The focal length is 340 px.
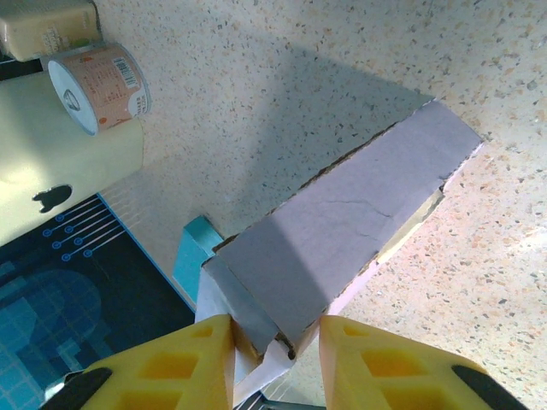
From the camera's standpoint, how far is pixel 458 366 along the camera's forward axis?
6.3cm

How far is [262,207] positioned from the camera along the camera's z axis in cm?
31.0

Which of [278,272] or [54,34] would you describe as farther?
[54,34]

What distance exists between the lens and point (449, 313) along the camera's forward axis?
21.9 centimetres

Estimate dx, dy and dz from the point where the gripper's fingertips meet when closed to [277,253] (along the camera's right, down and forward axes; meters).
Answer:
(-0.001, -0.022, 0.000)

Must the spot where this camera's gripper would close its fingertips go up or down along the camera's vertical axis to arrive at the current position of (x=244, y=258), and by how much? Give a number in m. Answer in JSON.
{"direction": "up", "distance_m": 0.021}

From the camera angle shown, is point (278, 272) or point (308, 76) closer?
point (278, 272)

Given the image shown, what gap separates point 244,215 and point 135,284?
0.542 m

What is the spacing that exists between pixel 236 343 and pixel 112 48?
13.36 inches

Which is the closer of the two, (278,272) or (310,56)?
(278,272)

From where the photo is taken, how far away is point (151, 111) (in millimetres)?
361

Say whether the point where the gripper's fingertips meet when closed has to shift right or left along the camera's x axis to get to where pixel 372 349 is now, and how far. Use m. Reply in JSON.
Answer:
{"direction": "right", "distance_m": 0.019}

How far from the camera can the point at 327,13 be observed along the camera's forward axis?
16.9 cm

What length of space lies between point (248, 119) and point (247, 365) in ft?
0.656

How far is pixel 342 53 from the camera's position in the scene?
17.5cm

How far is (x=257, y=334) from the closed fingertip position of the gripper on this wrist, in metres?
0.011

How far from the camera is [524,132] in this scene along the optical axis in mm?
138

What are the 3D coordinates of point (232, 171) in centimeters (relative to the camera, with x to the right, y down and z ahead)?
(-3.9, -3.5, 31.2)

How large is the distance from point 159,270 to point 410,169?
0.757 m

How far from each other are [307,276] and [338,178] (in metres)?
0.038

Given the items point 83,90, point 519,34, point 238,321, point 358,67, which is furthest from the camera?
point 83,90

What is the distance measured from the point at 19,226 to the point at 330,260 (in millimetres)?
404

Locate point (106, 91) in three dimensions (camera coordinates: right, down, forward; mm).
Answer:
(-157, -109, 310)

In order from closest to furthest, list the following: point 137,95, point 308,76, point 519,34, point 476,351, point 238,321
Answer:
point 238,321, point 519,34, point 308,76, point 476,351, point 137,95

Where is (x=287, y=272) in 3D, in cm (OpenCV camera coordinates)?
(0.3, 1.8, 9.1)

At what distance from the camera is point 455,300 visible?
0.210 meters

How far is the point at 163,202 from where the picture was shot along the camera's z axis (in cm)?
49.2
